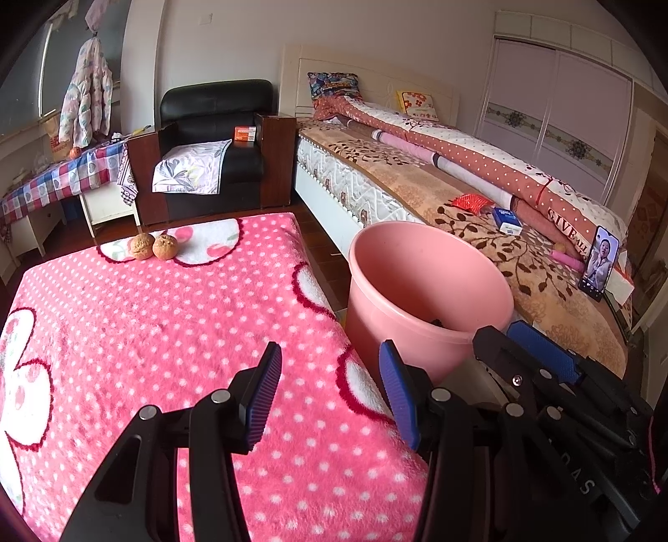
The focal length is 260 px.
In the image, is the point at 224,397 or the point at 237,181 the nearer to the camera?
the point at 224,397

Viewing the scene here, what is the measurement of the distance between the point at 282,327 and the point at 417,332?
0.13m

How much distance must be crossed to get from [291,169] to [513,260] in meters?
1.24

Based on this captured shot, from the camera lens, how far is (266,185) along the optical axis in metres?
1.32

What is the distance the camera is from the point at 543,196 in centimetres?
42.4

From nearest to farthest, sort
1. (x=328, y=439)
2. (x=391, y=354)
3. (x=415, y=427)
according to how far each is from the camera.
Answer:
(x=415, y=427), (x=391, y=354), (x=328, y=439)

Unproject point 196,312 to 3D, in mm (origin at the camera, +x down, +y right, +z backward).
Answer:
(30, -142, -241)

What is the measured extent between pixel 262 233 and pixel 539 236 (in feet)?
2.10

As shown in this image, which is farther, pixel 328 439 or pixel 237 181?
pixel 237 181

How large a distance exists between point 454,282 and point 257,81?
186.6 centimetres

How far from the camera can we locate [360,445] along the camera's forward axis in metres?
0.16

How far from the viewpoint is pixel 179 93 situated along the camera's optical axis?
3.776 ft

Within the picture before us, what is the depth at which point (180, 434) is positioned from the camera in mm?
61

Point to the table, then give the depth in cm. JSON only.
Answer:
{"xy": [126, 325], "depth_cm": 20.7}

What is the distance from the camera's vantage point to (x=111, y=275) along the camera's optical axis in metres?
0.25

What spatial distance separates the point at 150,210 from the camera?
1.12 metres

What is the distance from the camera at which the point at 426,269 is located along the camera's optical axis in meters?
0.41

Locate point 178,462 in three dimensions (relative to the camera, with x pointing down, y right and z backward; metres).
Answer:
(0.133, -0.113, -0.129)
